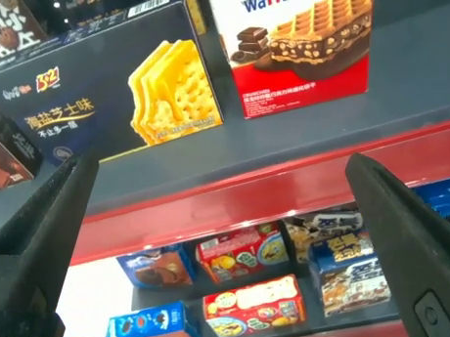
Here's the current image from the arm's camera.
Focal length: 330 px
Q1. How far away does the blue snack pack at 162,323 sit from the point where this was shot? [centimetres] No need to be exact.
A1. That's 52cm.

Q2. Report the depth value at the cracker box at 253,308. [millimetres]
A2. Roughly 494mm from the viewpoint.

